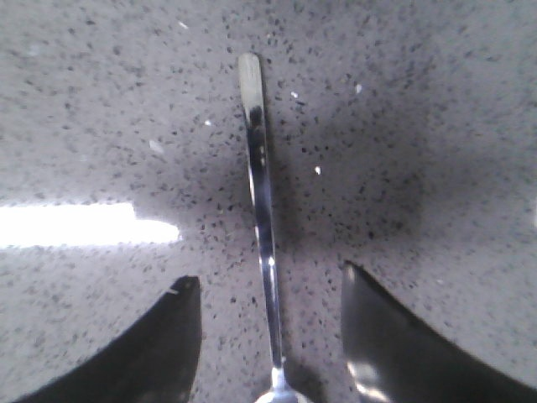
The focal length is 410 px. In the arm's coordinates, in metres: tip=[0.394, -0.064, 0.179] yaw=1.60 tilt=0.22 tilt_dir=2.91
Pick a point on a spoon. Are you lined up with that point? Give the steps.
Spoon: at (256, 170)
Spot straight below the gripper: (266, 245)
Gap right in the picture: about -0.003 m
Gap up in the picture: about 0.033 m
Picture right, in the arm's axes = (cos(yaw), sin(yaw)) = (cos(1.60), sin(1.60)) = (-0.029, 1.000)
Picture up, in the arm's axes = (-sin(yaw), cos(yaw)) = (-1.000, -0.029)
Move = gap right * picture right + gap up * picture up = -0.003 * (-0.029, 1.000) + 0.033 * (-1.000, -0.029) = (-0.033, -0.004) m
Target = tip + move = (0.394, -0.064) + (-0.033, -0.004) = (0.361, -0.068) m
Distance to move = sqrt((-0.033)^2 + (-0.004)^2) = 0.033 m
Lined up (within 0.02 m)? 0.033 >= 0.02, so no
